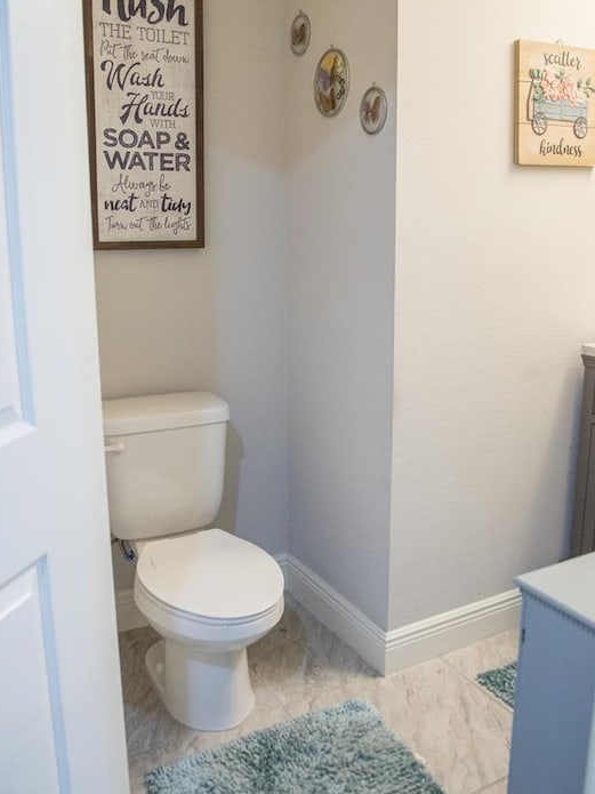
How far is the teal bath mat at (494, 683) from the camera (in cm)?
213.7
